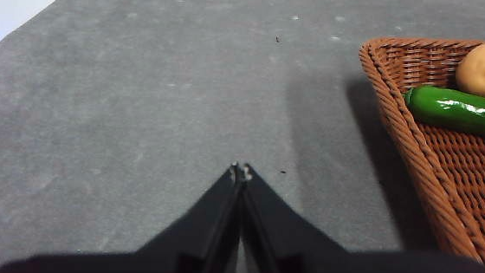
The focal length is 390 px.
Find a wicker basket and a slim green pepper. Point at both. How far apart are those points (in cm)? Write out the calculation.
Wicker basket: at (460, 171), depth ≈ 30.0 cm
Slim green pepper: at (452, 109), depth ≈ 32.6 cm
Offset across the image ≈ 4.7 cm
Depth offset = 32.6 - 30.0 = 2.6 cm
Distance = √(offset across the image² + depth offset²) = √(4.7² + 2.6²) = 5.4 cm
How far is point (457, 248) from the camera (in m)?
0.187
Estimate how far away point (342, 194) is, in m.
0.291
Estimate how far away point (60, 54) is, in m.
0.472
